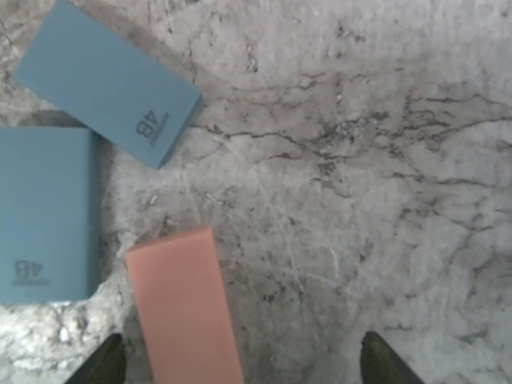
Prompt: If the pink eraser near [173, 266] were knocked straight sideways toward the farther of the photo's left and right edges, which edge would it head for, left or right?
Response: Right.

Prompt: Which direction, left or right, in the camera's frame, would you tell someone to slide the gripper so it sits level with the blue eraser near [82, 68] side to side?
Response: Left.

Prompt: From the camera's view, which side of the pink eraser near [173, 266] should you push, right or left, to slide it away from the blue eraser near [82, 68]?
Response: Left.

